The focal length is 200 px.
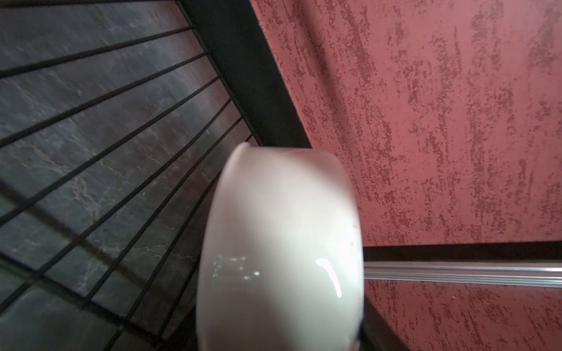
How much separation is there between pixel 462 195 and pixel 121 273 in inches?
20.66

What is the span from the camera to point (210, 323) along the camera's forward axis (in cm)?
5.7

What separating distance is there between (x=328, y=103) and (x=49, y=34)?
1.129ft

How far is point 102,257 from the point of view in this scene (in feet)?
0.306

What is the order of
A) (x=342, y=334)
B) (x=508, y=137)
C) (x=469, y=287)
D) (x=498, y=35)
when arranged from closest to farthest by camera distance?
(x=342, y=334)
(x=498, y=35)
(x=508, y=137)
(x=469, y=287)

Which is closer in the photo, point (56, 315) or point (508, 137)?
point (56, 315)

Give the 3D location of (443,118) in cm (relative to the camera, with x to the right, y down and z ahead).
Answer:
(26.9, -8.2, 32.0)

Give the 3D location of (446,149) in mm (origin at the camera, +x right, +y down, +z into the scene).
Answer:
(297, -36, 346)

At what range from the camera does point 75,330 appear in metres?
0.083

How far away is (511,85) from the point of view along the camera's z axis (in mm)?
273

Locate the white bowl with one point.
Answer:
[282,243]

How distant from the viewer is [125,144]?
0.111m

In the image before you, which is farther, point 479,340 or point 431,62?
point 479,340

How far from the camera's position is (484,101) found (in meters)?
0.293

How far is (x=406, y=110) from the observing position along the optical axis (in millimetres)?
330

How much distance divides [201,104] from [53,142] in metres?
0.092

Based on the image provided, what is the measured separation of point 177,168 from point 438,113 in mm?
387

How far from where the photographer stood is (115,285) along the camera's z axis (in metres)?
0.095
